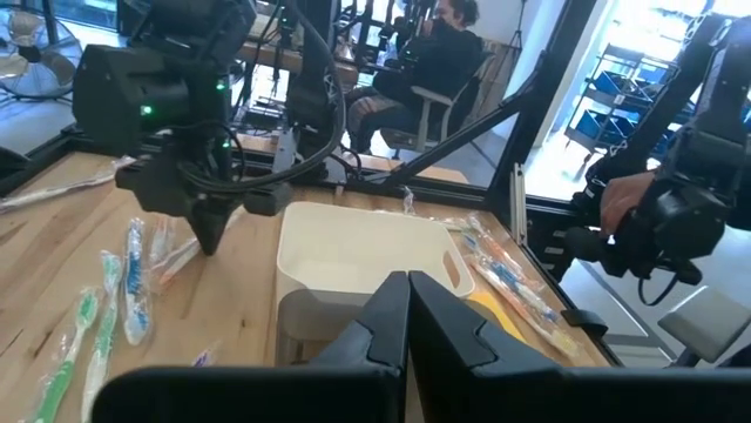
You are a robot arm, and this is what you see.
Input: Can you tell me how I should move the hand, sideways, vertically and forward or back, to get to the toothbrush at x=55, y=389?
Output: The move is 257 mm to the left, 168 mm down and 127 mm forward.
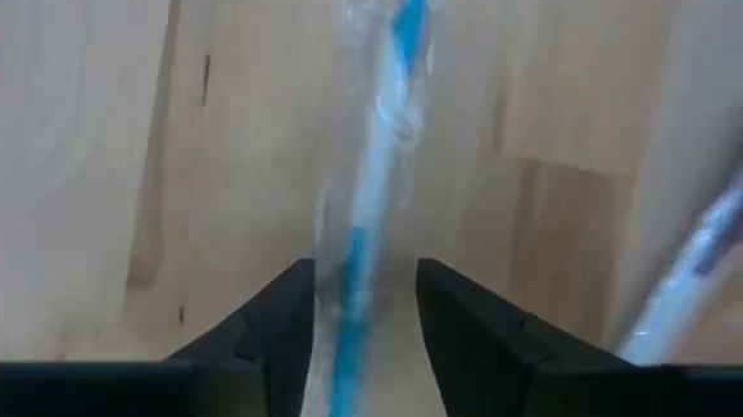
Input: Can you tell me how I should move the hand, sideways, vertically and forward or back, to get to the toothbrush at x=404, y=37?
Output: The move is 8 mm to the right, 58 mm up and 19 mm forward.
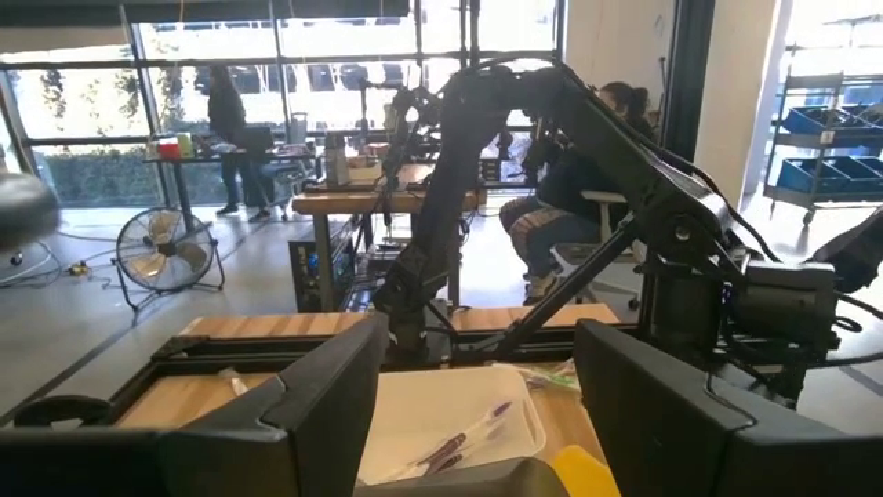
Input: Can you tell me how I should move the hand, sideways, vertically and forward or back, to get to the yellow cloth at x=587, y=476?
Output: The move is 132 mm to the right, 306 mm down and 245 mm forward.
